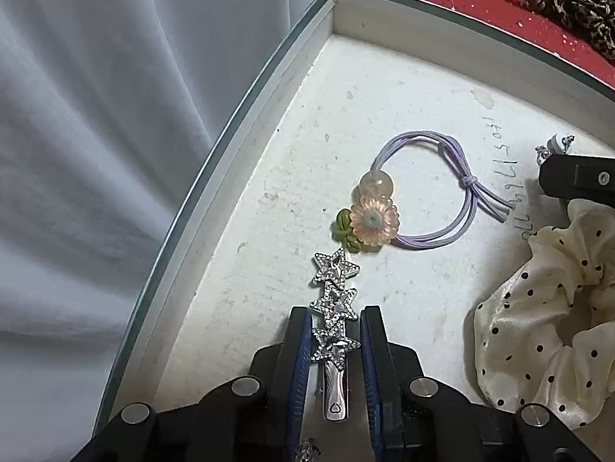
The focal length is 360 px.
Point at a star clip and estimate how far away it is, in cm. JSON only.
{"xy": [334, 269], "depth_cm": 13.2}
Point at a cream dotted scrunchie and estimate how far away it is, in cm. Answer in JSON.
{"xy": [526, 373], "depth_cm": 11.0}
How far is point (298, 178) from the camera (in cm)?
14.6
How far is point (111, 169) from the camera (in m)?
0.305
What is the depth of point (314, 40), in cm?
15.7
